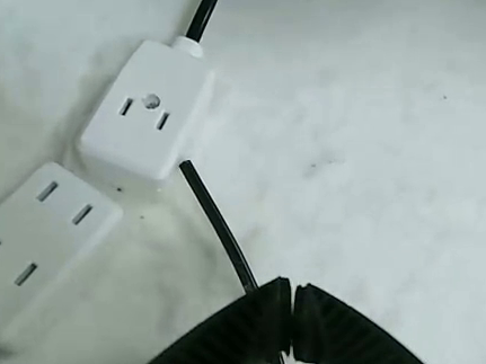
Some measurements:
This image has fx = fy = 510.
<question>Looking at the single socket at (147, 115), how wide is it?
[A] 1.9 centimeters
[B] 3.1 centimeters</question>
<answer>B</answer>
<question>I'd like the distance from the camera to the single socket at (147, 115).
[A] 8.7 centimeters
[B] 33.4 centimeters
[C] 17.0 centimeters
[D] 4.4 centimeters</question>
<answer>C</answer>
